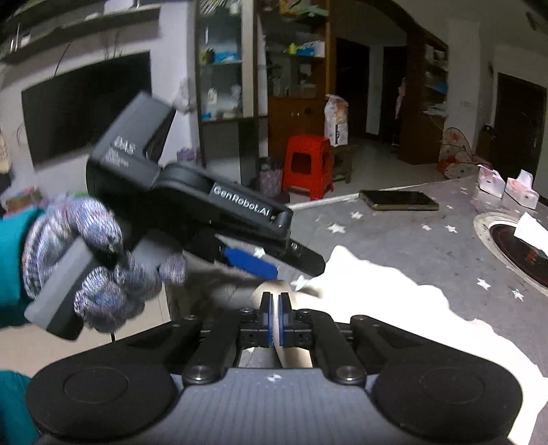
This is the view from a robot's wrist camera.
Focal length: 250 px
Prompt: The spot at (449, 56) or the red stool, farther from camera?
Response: the spot at (449, 56)

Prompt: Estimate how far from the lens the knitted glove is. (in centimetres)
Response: ~12.3 centimetres

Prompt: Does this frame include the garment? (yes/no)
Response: yes

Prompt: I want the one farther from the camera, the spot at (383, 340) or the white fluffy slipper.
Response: I don't see the white fluffy slipper anywhere in the frame.

